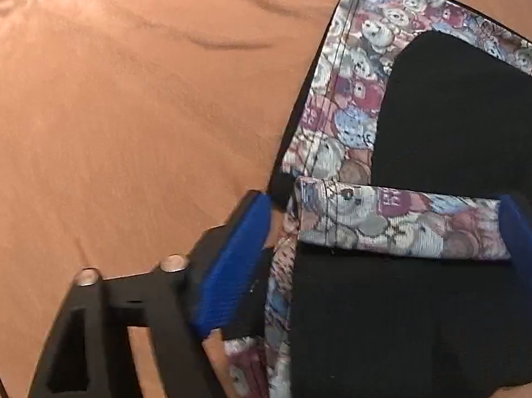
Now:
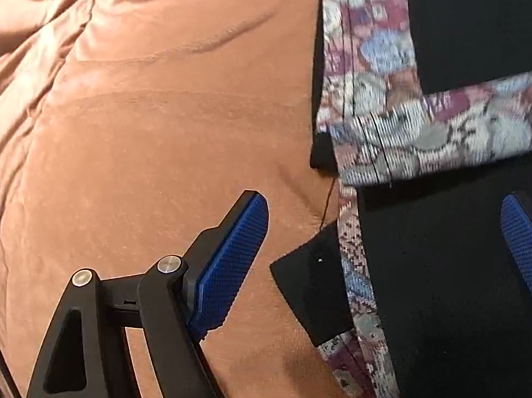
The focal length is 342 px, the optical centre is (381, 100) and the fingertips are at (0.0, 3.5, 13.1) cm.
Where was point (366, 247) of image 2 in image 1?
[293, 277]
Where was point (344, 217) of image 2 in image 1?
[282, 247]
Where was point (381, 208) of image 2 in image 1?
[314, 254]
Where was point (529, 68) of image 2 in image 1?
[461, 193]
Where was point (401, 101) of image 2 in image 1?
[354, 176]
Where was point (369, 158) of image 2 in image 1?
[324, 227]
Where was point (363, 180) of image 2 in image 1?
[315, 241]
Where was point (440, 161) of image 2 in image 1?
[372, 245]
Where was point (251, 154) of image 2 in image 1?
[214, 160]
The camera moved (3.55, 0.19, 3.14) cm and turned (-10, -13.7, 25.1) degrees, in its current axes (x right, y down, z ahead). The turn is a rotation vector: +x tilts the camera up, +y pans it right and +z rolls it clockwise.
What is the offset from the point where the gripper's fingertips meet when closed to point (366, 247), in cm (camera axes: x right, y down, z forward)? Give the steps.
Same point in image 1: (293, 277)
Lens distortion: large, but it mostly cancels out here
Without the rotation = (293, 277) rotated by (10, 13.7, -25.1) degrees = (441, 209)
Disparity in x = 441 - 366 = 75 px
Pixels from centre = 441 - 381 = 60 px
Depth = (focal length * move right - pixels from centre * move ahead) / disparity = (342 * 3.55 - 60 * 3.14) / 75 = (1214.1 - 188.4) / 75 = 1025.7 / 75 = 13.7 cm
Right of the camera: about -0.6 cm
Down from the camera: about 6.2 cm
From the fingertips = (right, down, depth) - fingertips = (-0.6, 6.2, 13.7) - (0.0, 3.5, 13.1) = (-0.6, 2.7, 0.6) cm
Is that point where the fingertips would close? no
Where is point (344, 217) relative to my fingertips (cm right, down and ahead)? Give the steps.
Same point in image 1: (282, 247)
Lens distortion: large, but it mostly cancels out here
Without the rotation = (282, 247) rotated by (10, 13.7, -25.1) degrees = (420, 189)
Disparity in x = 420 - 344 = 76 px
Pixels from centre = 420 - 381 = 39 px
Depth = (focal length * move right - pixels from centre * move ahead) / disparity = (342 * 3.55 - 39 * 3.14) / 76 = (1214.1 - 122.46) / 76 = 1091.64 / 76 = 14.4 cm
Right of the camera: about -1.6 cm
Down from the camera: about 5.1 cm
From the fingertips = (right, down, depth) - fingertips = (-1.6, 5.1, 14.4) - (0.0, 3.5, 13.1) = (-1.6, 1.6, 1.3) cm
Is that point where the fingertips would close? no
